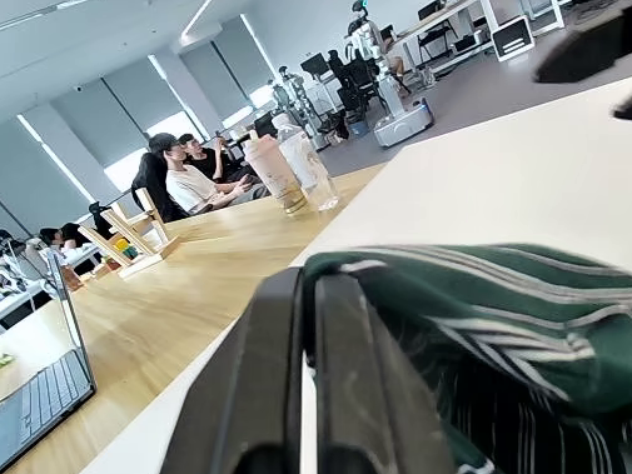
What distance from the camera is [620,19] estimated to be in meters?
0.221

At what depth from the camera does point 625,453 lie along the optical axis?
0.506 ft

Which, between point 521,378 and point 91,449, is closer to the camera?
point 521,378

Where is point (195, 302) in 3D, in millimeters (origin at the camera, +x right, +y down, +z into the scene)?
(-205, 111, 634)

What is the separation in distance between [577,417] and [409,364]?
133 millimetres

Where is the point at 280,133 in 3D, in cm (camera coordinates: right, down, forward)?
(-6.9, -20.1, 73.2)

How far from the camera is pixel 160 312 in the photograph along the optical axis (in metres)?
0.681

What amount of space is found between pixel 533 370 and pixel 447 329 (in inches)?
1.37

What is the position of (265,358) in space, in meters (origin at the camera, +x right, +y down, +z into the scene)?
(-0.009, 0.021, 0.066)

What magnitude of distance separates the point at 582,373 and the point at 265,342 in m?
0.113

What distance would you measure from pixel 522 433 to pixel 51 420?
0.595m

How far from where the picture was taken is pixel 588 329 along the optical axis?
0.137m

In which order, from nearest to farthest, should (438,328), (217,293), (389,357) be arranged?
1. (389,357)
2. (438,328)
3. (217,293)

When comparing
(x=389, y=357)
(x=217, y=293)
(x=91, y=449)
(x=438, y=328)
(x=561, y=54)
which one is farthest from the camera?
(x=217, y=293)

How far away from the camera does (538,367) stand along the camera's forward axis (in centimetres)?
11.9

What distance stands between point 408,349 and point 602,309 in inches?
3.40

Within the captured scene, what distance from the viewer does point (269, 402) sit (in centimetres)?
6.0

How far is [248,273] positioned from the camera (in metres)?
0.634

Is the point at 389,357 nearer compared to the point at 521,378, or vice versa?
the point at 389,357

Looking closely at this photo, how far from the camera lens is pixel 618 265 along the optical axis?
0.881 feet

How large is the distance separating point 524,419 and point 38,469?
55.0 cm

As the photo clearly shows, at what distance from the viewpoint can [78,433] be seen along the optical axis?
0.465 meters

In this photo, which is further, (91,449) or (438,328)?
(91,449)
